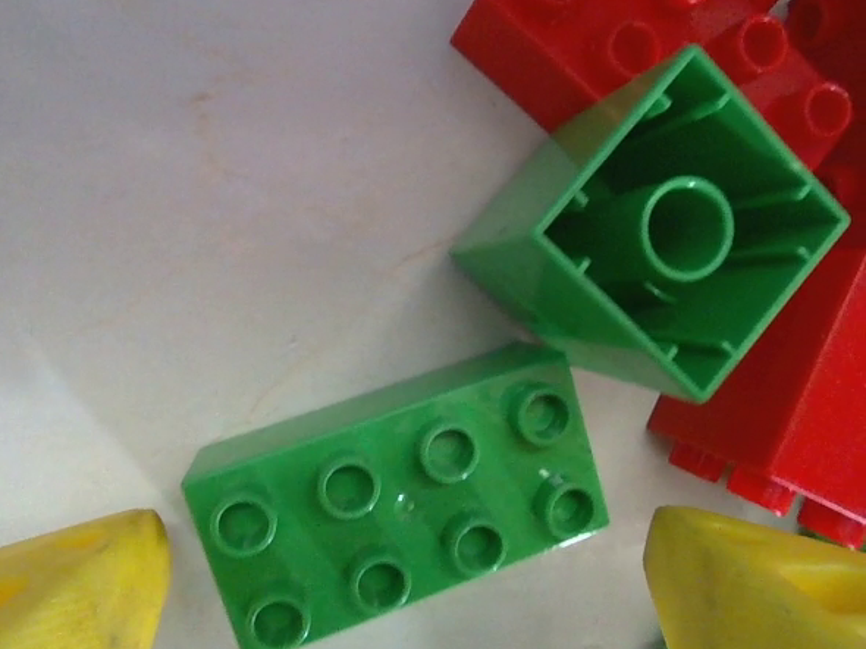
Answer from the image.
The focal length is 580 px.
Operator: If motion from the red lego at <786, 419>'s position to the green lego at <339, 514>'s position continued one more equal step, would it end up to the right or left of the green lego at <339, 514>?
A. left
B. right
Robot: A
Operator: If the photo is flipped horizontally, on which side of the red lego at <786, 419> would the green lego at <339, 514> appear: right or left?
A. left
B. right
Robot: B
